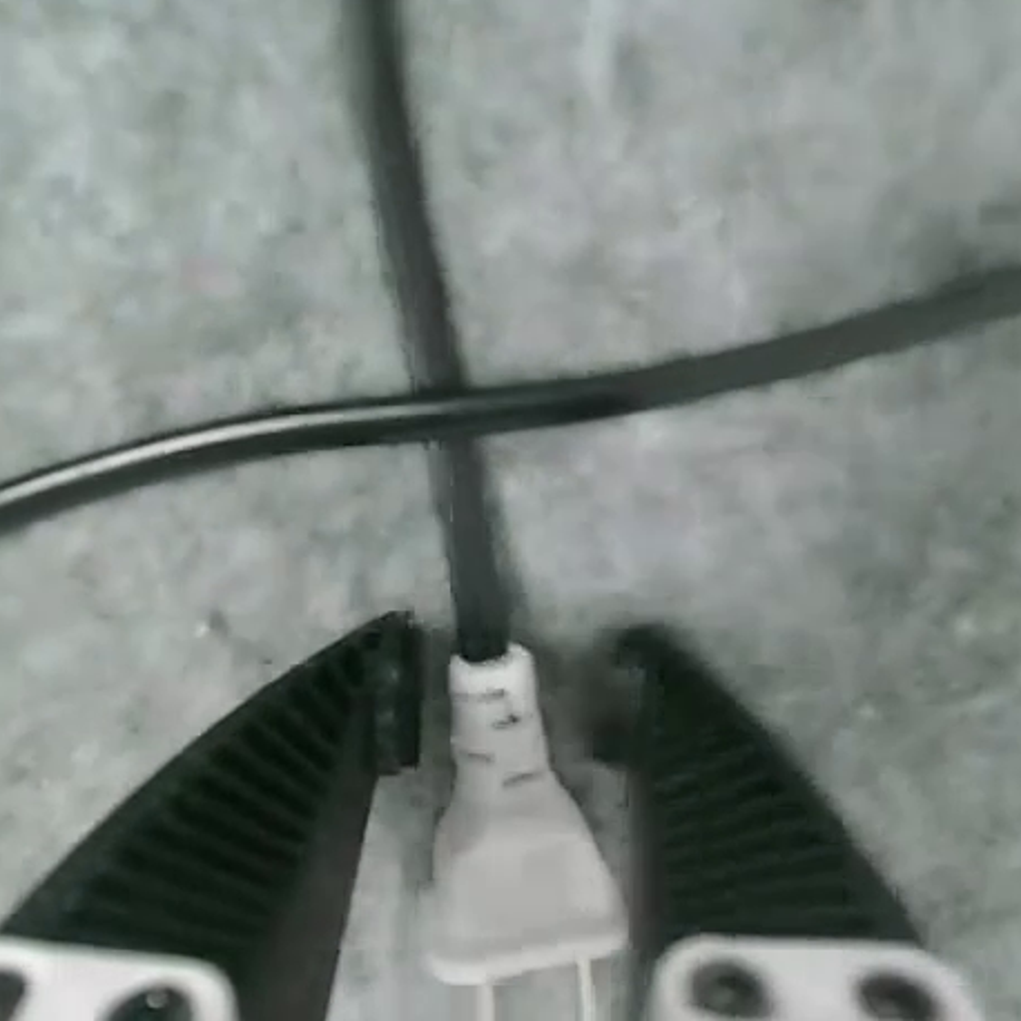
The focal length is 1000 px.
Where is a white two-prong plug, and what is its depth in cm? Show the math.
Position in the image: (522, 899)
Edges: (524, 652), (524, 973)
Apparent size = 973 - 652 = 321 px
Real size ~ 3.6 cm
Distance = focal length * real size / apparent size = 1000 * 3.6 / 321 = 11.2 cm
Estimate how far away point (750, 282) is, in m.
0.109
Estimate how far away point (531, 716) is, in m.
0.109
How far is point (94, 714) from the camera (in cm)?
11.7
